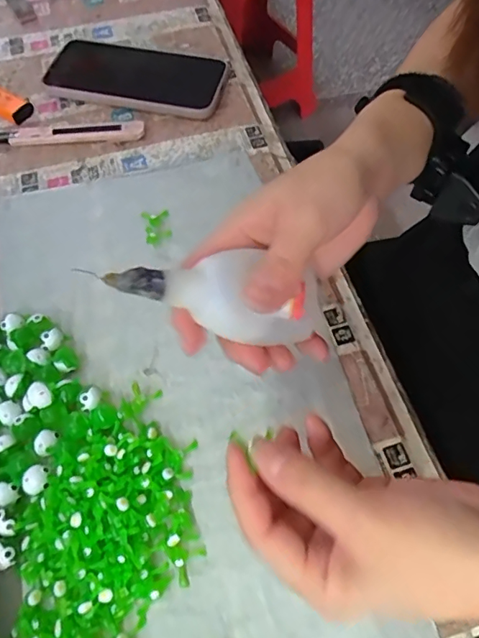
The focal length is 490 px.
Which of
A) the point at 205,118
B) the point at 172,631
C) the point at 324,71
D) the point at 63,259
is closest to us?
the point at 172,631

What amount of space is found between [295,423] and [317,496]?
0.104 metres

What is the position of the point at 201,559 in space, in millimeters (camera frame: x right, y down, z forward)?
(-20, 126, 267)

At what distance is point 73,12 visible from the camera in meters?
0.518

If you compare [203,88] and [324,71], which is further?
[324,71]

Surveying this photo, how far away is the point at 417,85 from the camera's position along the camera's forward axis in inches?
11.30

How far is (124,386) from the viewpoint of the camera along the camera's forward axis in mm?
313

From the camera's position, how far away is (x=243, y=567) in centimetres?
26.3

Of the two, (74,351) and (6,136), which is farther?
(6,136)

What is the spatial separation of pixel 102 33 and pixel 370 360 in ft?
1.415

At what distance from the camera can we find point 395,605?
0.613 ft

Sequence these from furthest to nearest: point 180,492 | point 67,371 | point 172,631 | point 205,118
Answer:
point 205,118, point 67,371, point 180,492, point 172,631

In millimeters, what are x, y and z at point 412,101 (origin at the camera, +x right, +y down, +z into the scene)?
(104, -131, 286)

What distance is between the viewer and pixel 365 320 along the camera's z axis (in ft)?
1.118

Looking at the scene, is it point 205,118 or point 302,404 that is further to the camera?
point 205,118

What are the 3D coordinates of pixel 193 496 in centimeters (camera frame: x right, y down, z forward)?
(-2.5, 9.8, 28.1)

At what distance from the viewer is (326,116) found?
162.7 centimetres

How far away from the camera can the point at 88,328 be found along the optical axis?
33.4 cm

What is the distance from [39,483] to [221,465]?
9.9 cm

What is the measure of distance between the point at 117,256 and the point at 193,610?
0.756ft

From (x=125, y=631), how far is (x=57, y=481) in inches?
3.16

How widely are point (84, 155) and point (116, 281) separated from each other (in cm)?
27.0

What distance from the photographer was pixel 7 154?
42.1 centimetres
